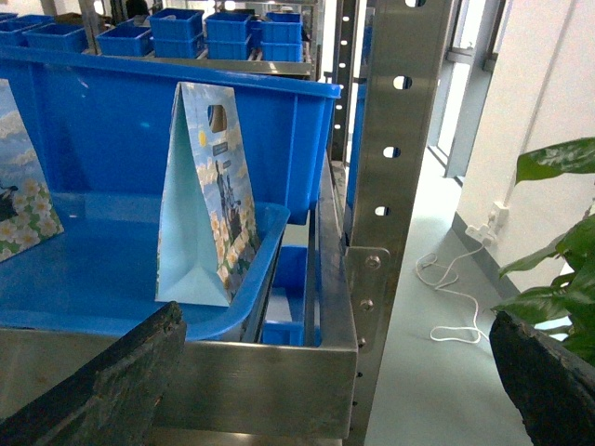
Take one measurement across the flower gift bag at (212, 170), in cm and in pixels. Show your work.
Actual size ≈ 16.7 cm
Edge pixels: (205, 304), (218, 87)
Size in the image = √((218 − 205)² + (304 − 87)²) = 217 px
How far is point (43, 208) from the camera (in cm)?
37.4
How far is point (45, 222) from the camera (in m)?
0.373
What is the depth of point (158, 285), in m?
0.263
